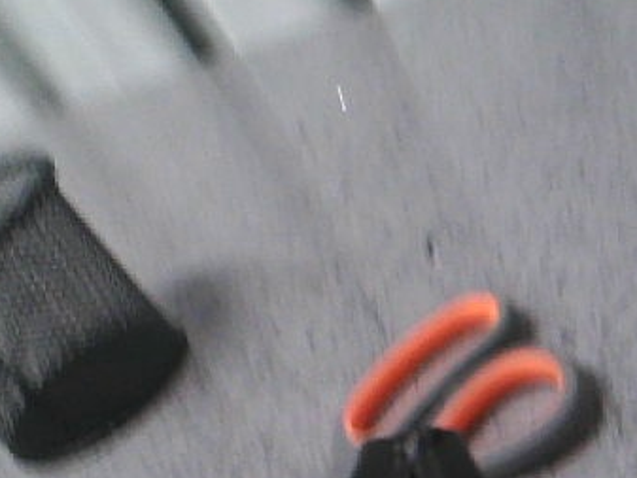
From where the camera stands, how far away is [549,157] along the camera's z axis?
0.37 meters

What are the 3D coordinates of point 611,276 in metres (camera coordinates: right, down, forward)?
(0.097, 0.012, 0.297)

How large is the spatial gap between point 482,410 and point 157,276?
0.23 m

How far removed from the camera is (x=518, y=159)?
0.38 metres

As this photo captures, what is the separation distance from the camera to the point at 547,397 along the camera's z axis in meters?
0.27

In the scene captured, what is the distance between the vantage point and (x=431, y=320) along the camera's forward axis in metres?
0.33

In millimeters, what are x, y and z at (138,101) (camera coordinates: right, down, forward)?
(-129, -100, 696)

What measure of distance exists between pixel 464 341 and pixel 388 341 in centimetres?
3.4

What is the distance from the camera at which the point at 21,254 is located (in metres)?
0.33

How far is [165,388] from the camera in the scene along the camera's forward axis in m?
0.37

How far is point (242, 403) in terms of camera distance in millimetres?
344

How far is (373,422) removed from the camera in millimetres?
298

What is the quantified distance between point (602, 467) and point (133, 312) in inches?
7.82

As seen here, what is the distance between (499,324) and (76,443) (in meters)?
0.17

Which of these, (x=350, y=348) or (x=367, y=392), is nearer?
(x=367, y=392)

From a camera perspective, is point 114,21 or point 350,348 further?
point 114,21

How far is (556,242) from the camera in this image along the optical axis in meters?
0.33

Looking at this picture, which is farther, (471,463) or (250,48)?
(250,48)

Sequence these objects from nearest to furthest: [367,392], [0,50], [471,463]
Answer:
[471,463] < [367,392] < [0,50]

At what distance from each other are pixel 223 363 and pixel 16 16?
519mm

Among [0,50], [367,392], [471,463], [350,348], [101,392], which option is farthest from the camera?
[0,50]

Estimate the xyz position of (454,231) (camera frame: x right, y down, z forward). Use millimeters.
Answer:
(54, -3, 365)

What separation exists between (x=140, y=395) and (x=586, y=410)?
0.18m
